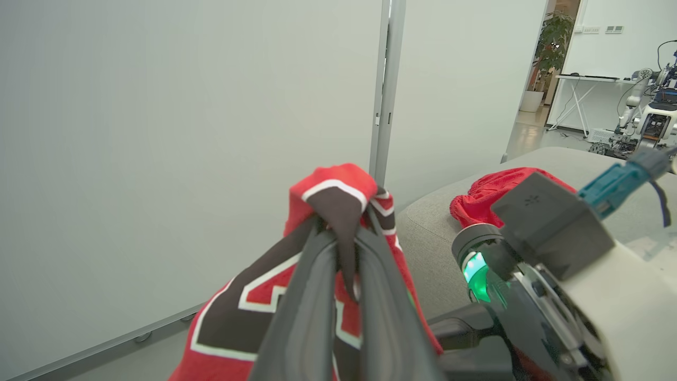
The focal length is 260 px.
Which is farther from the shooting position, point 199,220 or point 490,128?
point 490,128

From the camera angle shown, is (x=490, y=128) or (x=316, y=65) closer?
(x=316, y=65)

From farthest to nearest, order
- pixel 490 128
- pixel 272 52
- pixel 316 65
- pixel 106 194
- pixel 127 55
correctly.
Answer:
pixel 490 128 > pixel 316 65 > pixel 272 52 > pixel 106 194 > pixel 127 55

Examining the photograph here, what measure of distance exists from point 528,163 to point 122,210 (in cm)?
104.0

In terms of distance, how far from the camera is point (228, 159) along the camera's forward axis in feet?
1.76

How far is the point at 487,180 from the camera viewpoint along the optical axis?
507 mm

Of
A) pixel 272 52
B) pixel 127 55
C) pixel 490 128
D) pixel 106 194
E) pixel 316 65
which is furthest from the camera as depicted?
pixel 490 128

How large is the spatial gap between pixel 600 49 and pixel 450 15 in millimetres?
3153

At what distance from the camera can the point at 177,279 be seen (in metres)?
0.56

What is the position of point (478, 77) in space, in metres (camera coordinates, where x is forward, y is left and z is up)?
(0.975, -0.534, 0.397)

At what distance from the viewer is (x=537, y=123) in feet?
11.38

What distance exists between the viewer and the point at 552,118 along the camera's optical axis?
10.402ft

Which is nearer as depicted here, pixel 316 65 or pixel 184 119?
pixel 184 119

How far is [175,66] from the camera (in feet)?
1.39

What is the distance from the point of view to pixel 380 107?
758 millimetres

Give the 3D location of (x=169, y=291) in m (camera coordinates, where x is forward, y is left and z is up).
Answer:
(0.553, 0.375, -0.244)

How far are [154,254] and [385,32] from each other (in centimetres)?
74.8

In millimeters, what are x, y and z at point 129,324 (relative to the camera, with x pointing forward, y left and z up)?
(523, 448, -307)

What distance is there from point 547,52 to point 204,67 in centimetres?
428.1

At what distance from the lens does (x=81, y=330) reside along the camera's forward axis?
467 millimetres

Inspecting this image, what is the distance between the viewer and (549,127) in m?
3.20

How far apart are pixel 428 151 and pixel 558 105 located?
328.2cm

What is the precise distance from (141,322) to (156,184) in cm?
32.3
